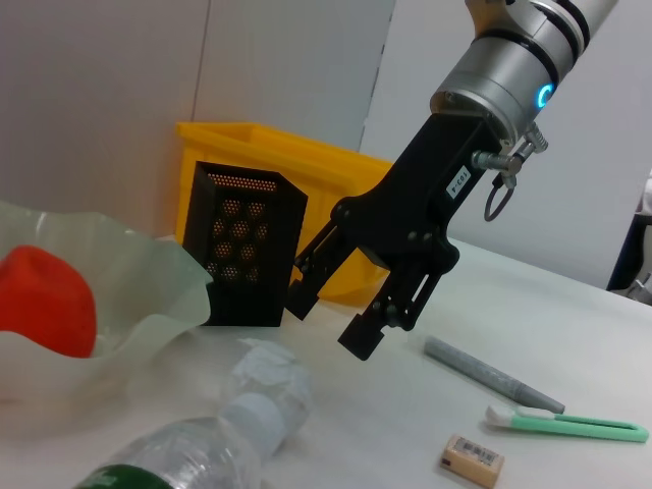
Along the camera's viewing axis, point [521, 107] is 36.6 cm out.
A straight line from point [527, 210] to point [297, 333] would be 52.0 cm long.
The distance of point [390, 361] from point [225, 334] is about 12.9 cm.
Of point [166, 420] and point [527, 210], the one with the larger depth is point [527, 210].
